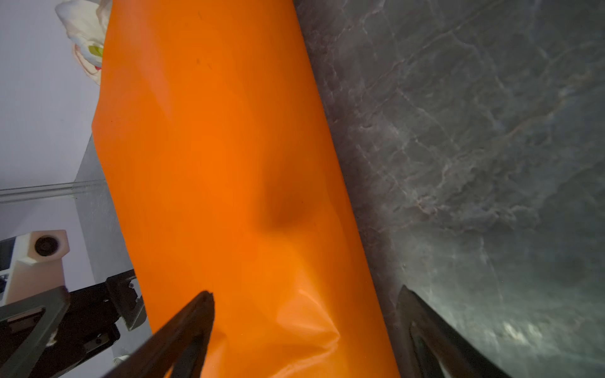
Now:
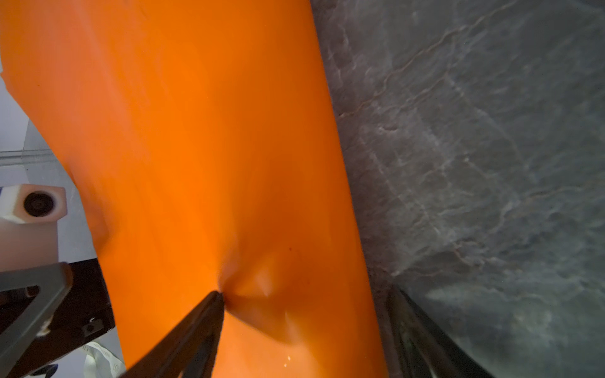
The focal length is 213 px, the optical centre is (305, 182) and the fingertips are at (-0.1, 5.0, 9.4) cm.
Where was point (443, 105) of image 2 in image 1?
[398, 107]
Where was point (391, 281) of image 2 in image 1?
[379, 237]
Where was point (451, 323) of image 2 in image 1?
[423, 261]
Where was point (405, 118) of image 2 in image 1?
[376, 118]
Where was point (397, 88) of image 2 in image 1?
[369, 100]
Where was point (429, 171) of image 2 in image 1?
[395, 152]
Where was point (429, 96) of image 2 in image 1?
[388, 103]
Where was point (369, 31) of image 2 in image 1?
[348, 66]
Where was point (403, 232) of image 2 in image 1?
[383, 198]
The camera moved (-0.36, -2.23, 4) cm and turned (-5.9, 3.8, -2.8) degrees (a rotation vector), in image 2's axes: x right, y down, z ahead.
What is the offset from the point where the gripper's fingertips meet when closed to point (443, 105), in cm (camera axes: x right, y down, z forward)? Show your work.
Same point in image 1: (398, 107)
Lens distortion: small
With the camera's turn undone = (398, 107) rotated by (5.9, -3.8, 2.8) degrees = (389, 88)
Shift in x = 389 − 443 = -54 px
Pixels from centre = 389 − 305 = 84 px
Depth = (focal length × move right − pixels from centre × move ahead) ÷ shift = (213 × (-0.36) − 84 × 4) ÷ (-54) = (-76.68 − 336) ÷ (-54) = -412.68 ÷ (-54) = 7.6 cm
Right of the camera ≈ 5.0 cm
Down from the camera ≈ -2.6 cm
Offset = (right, down, depth) − fingertips = (5.0, -2.6, 7.6) − (-0.1, 5.0, 9.4) = (5.1, -7.6, -1.8) cm
Would the fingertips close on that exact spot? no
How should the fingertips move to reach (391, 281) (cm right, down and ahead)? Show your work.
Same point in image 1: (379, 237)
Lens distortion: small
With the camera's turn undone = (379, 237) rotated by (5.9, -3.8, 2.8) degrees = (360, 216)
Shift in y = 216 − 281 = -65 px
Pixels from centre = 216 − 182 = 34 px
Depth = (focal length × move down − pixels from centre × move ahead) ÷ shift = (213 × (-2.23) − 34 × 4) ÷ (-65) = (-474.99 − 136) ÷ (-65) = -610.99 ÷ (-65) = 9.4 cm
Right of the camera ≈ 3.8 cm
Down from the camera ≈ 4.1 cm
Offset = (right, down, depth) − fingertips = (3.8, 4.1, 9.4) − (-0.1, 5.0, 9.4) = (3.9, -0.9, 0.0) cm
Would the fingertips close on that exact spot? maybe
